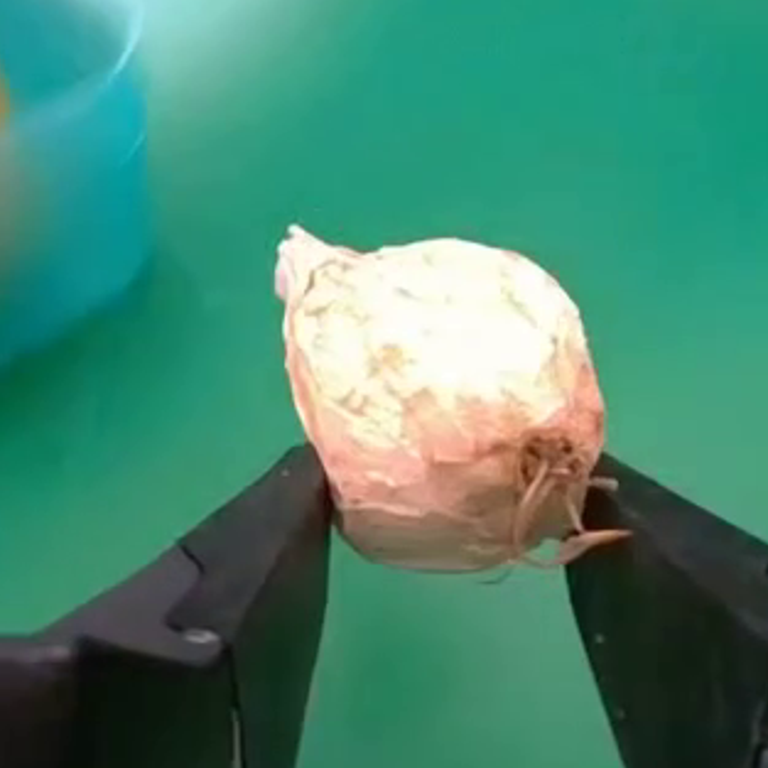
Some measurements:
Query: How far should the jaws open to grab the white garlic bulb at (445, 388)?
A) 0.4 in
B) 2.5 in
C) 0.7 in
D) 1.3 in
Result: D) 1.3 in
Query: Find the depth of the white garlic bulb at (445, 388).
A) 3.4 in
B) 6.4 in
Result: A) 3.4 in
